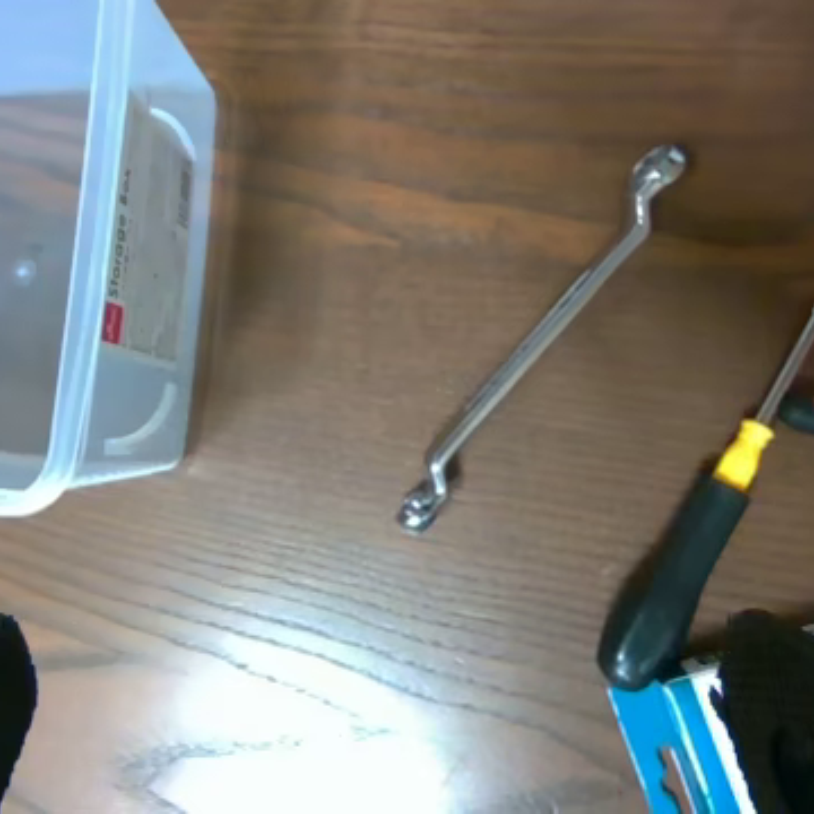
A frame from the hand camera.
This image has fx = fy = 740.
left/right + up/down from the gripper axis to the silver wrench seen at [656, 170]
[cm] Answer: right 10.5 cm / up 3.8 cm
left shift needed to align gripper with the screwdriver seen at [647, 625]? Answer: no
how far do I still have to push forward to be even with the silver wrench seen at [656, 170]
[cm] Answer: 20.3 cm
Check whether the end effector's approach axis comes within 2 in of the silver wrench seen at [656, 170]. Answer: no
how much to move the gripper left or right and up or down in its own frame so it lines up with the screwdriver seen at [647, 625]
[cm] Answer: right 9.3 cm / down 9.5 cm
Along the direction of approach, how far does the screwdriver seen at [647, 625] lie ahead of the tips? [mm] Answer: 118 mm
